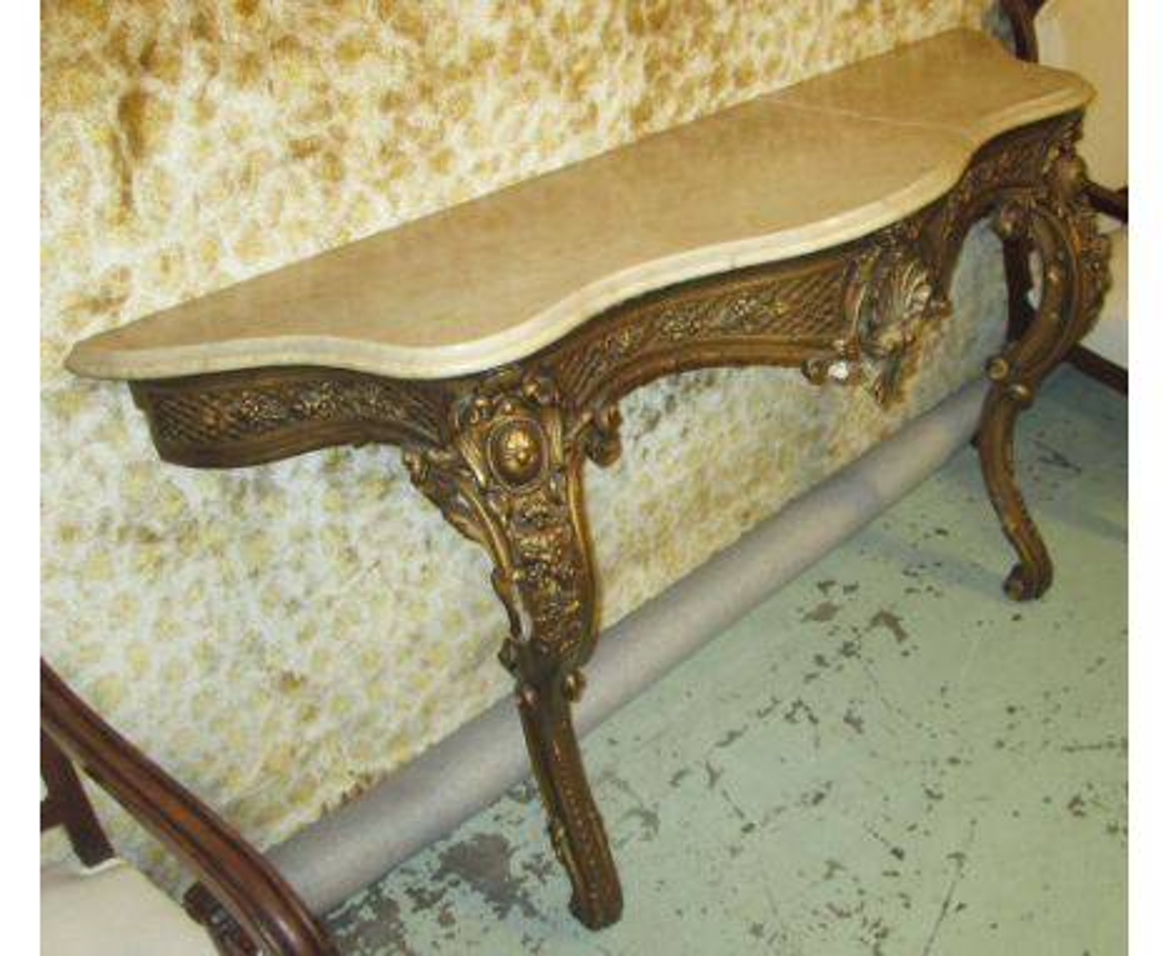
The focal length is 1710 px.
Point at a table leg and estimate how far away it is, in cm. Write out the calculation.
Location: (536, 586)
Edges: (496, 376), (596, 927)
Apparent size = √((596 - 496)² + (927 - 376)²) = 560 px
Actual size ≈ 76.2 cm
Depth = focal length · actual size / apparent size = 1710 · 76.2 / 560 = 232.7 cm
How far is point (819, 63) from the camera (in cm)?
322.5
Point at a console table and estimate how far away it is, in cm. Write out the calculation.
Location: (639, 309)
Edges: (166, 459), (1082, 166)
Apparent size = √((1082 - 166)² + (459 - 166)²) = 962 px
Actual size ≈ 137.6 cm
Depth = focal length · actual size / apparent size = 1710 · 137.6 / 962 = 244.6 cm
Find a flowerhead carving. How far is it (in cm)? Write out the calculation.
Location: (889, 314)
Edges: (874, 396), (907, 228)
Apparent size = √((907 - 874)² + (396 - 228)²) = 171 px
Actual size ≈ 26.3 cm
Depth = focal length · actual size / apparent size = 1710 · 26.3 / 171 = 263.0 cm
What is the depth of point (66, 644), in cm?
249.5
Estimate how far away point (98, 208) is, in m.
2.347
